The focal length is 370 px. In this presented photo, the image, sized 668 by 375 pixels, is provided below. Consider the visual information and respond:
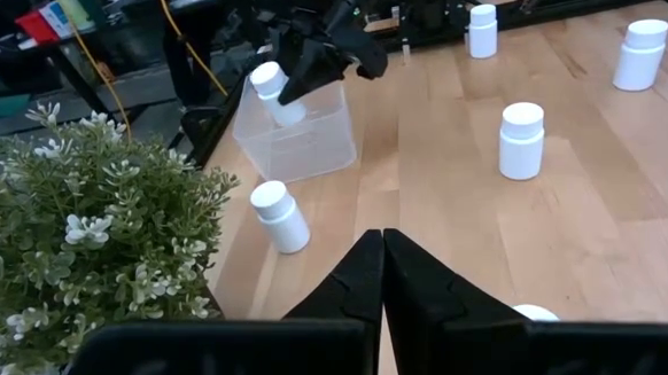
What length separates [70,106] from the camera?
10.837ft

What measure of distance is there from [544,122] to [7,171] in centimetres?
48.2

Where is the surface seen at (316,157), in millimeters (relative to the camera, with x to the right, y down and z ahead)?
(-21, -36, 448)

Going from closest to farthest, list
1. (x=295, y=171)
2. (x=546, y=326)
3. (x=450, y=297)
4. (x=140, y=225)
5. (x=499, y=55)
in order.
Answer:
1. (x=546, y=326)
2. (x=450, y=297)
3. (x=140, y=225)
4. (x=295, y=171)
5. (x=499, y=55)

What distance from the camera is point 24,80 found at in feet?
10.602

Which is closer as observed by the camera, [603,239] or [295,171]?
[603,239]

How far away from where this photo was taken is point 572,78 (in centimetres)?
47.4

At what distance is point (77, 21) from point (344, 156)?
2290mm

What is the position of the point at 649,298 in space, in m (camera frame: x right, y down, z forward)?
(0.227, 0.080, 0.257)

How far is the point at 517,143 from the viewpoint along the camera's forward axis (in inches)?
13.52

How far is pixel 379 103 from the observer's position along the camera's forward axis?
559 mm

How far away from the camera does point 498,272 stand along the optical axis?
30.5cm

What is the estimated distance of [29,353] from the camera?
20.2 centimetres

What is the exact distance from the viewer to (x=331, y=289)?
70mm

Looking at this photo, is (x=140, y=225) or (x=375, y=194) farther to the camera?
(x=375, y=194)

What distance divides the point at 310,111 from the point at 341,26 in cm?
20.3

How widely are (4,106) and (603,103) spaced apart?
4.437 metres

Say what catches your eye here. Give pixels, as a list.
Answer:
- clear basket (310, 147)
